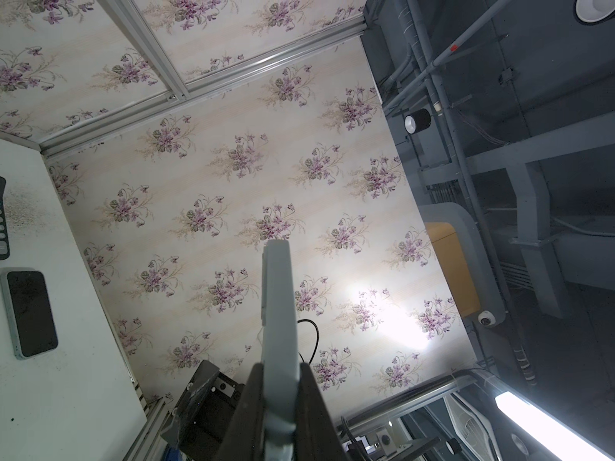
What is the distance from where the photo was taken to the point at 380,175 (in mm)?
834

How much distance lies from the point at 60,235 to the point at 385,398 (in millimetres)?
1000

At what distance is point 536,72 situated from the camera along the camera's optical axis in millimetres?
2274

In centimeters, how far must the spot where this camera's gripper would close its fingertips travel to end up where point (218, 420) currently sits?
21.1

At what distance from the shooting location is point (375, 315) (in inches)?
33.20

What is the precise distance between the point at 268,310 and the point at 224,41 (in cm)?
72.6

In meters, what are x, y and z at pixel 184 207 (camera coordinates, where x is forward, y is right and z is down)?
(0.732, -0.367, -0.064)

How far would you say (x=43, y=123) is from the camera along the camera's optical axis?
1.869ft

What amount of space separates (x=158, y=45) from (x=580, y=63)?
9.118 feet

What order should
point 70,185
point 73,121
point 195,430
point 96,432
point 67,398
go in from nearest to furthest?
point 195,430
point 67,398
point 96,432
point 73,121
point 70,185

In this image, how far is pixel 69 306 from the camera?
0.523m

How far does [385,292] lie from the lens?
2.780ft

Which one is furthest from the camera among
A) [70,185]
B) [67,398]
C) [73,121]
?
[70,185]

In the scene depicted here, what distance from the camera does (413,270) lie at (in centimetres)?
86.0

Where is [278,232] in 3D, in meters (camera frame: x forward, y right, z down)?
(0.787, -0.093, 0.004)

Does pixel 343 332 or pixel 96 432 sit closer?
pixel 96 432

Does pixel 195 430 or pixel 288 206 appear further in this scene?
pixel 288 206

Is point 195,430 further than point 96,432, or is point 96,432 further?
point 96,432

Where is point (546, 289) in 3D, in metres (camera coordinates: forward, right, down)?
(2.129, 1.759, 0.405)

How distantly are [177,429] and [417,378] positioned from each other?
33.21 inches

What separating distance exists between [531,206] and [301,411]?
256.3cm

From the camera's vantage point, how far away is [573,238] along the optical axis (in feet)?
6.397

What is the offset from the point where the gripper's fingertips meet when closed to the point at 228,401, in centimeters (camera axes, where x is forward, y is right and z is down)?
(16.5, -7.1, 11.3)

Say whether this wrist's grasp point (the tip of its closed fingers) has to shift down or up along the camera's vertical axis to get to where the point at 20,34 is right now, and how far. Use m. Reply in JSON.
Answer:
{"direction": "up", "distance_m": 0.361}

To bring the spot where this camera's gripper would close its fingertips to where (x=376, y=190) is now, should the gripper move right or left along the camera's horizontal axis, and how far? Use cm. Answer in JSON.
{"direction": "right", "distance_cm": 22.1}

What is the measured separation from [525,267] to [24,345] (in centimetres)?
288.9

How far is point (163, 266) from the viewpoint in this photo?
0.728m
